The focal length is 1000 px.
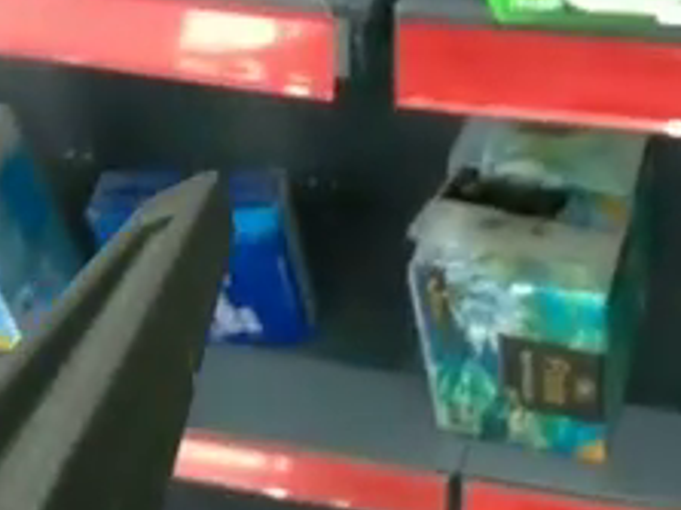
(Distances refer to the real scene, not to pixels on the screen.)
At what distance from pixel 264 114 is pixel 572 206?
1.202 feet

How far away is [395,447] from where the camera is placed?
29.54 inches

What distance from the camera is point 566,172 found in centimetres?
67.1

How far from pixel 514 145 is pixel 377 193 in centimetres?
25.3

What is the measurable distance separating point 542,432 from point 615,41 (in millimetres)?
359

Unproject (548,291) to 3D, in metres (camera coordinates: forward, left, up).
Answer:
(0.607, -0.128, -0.023)

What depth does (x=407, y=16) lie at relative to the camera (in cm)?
46.6

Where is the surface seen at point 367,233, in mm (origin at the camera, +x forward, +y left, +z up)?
(925, -28, 19)

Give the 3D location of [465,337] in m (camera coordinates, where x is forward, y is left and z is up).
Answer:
(0.665, -0.084, -0.055)

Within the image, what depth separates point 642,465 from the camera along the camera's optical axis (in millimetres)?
707

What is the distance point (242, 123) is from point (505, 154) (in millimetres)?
319

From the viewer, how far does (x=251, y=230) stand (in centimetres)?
75.9

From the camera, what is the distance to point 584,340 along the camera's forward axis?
0.625 meters

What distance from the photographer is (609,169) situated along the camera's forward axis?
67.2 centimetres

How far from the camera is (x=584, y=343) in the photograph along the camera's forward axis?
627 millimetres

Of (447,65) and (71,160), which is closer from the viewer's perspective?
(447,65)

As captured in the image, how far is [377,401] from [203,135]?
325mm

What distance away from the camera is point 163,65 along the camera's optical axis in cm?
51.2

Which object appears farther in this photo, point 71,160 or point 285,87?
point 71,160

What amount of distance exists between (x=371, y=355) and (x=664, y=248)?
0.274m
